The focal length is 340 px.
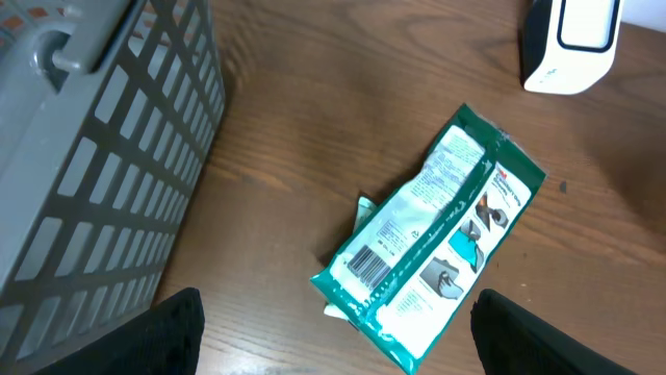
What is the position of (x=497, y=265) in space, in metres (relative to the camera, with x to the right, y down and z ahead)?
(0.194, 0.092, 0.401)

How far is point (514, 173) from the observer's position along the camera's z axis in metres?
0.41

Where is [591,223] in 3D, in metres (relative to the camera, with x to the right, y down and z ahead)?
(0.325, 0.045, 0.424)

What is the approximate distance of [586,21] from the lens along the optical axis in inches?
15.44

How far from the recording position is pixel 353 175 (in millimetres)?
404

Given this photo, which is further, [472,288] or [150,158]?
[472,288]

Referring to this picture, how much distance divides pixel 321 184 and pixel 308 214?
37 mm

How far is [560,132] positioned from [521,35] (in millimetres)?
147

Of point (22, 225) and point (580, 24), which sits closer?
point (22, 225)

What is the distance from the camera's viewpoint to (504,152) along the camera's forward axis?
415mm

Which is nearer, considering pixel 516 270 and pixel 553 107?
pixel 516 270

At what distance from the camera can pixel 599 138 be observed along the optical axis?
45.0 cm

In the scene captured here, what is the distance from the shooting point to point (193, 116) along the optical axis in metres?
0.27

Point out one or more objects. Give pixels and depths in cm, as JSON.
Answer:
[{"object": "barcode", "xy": [366, 263], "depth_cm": 34.5}]

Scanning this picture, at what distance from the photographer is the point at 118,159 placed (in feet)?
0.59

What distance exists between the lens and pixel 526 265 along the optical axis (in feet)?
1.33

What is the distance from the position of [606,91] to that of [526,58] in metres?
0.13

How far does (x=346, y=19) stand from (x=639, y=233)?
18.51 inches
